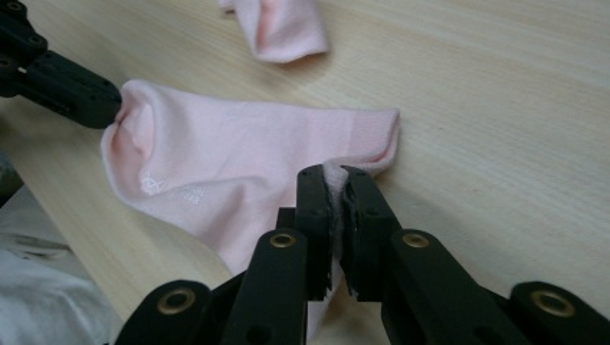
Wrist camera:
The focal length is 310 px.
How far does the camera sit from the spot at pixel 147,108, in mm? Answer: 169
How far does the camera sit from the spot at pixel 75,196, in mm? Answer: 179
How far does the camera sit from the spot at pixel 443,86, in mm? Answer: 134
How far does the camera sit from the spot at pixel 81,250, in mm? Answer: 164
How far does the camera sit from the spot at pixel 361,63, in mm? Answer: 151
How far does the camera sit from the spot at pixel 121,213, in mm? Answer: 164
